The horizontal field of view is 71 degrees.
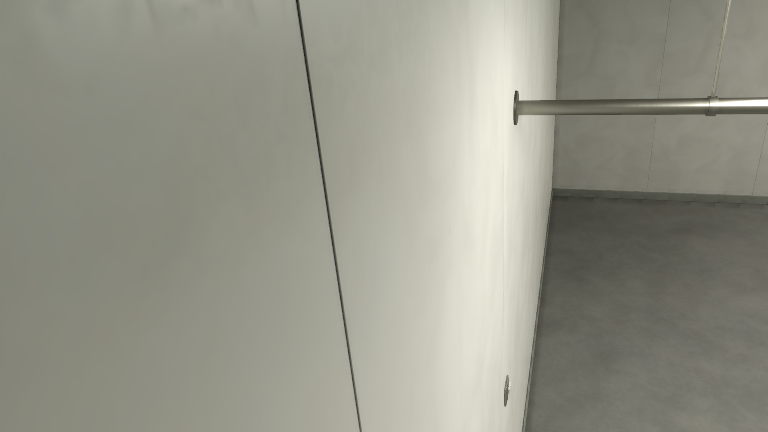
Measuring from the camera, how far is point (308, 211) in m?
0.422

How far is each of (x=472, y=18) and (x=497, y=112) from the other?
451 mm

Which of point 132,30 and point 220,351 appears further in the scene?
point 220,351

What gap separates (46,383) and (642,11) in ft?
21.073

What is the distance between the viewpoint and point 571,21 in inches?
229.21

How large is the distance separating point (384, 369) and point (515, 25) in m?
1.443

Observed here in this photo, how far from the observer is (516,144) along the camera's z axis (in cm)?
201.1

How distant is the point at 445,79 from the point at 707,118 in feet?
19.892

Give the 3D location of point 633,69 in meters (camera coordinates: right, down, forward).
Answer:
(2.681, -1.574, 5.835)

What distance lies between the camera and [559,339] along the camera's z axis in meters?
4.263

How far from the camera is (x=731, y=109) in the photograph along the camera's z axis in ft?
5.452

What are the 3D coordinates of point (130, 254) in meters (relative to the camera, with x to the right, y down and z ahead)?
(-0.117, 0.018, 0.251)

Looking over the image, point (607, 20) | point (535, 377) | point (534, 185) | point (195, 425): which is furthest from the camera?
point (607, 20)

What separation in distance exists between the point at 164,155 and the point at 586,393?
13.031 ft

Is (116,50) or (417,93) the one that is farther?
(417,93)

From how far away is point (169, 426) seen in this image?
0.928 feet

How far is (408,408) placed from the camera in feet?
2.432

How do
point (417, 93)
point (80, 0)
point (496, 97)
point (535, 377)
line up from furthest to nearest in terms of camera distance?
point (535, 377), point (496, 97), point (417, 93), point (80, 0)

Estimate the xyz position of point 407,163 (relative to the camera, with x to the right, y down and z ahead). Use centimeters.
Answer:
(2.9, -6.5, 67.2)

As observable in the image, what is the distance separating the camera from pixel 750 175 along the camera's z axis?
5.925m

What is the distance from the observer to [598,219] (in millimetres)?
6035

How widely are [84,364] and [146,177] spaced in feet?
0.285
